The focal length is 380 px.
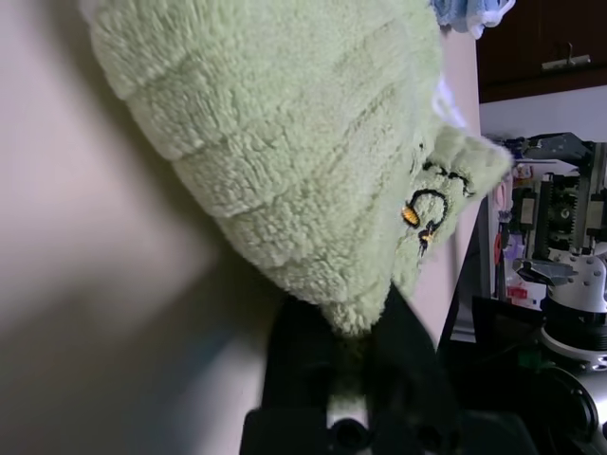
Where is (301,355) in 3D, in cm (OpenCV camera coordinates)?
(0.0, 2.5, 7.5)

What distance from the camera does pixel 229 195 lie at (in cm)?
6.9

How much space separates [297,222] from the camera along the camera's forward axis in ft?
0.241

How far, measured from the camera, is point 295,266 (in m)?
0.077

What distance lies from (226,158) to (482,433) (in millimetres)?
64

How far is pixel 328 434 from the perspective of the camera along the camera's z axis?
0.198 feet

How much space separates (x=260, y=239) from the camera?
2.92 inches

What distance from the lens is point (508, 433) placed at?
0.062 meters

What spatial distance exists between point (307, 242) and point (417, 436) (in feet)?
0.130

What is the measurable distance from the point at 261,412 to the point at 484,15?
38.8 centimetres

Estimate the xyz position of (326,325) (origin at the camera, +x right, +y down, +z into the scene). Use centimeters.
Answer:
(0.5, 2.0, 8.1)

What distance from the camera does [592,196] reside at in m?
0.266

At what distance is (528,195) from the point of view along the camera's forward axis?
285mm

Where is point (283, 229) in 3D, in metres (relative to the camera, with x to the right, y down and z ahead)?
(-0.004, 0.000, 0.073)

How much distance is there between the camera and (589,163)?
0.858 feet

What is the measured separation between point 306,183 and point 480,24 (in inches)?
14.51

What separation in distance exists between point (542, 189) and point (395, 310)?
0.840 ft
